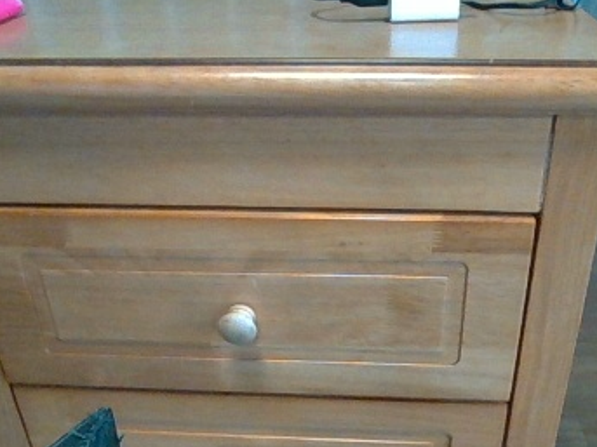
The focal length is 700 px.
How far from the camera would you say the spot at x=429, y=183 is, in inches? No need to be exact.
16 in
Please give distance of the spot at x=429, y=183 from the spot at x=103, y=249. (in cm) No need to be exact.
21 cm
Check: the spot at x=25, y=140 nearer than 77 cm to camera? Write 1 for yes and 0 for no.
1
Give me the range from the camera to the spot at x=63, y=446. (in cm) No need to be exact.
9 cm
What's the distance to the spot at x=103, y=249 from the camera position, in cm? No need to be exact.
45 cm
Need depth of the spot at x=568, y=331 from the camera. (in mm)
446 mm
